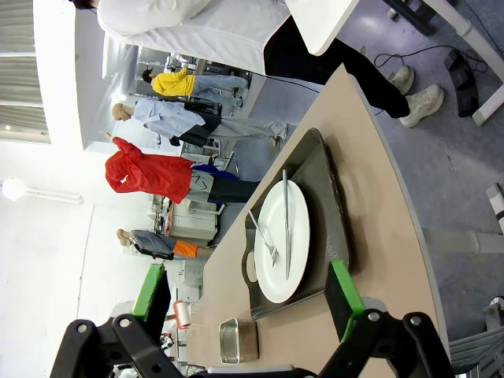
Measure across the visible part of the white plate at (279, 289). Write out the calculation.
Physical size ≈ 25.4 cm
Edges: (281, 181), (281, 302)
Size in the image = 302 - 181 = 121 px
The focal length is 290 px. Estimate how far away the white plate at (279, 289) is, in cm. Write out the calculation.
Distance = focal length × physical size / size in the image = 290 × 25.4 / 121 = 60.9 cm
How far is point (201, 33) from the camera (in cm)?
87.8
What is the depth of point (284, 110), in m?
2.77
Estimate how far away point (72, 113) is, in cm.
355.0
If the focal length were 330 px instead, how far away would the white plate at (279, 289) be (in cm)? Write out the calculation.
Distance = focal length × physical size / size in the image = 330 × 25.4 / 121 = 69.3 cm
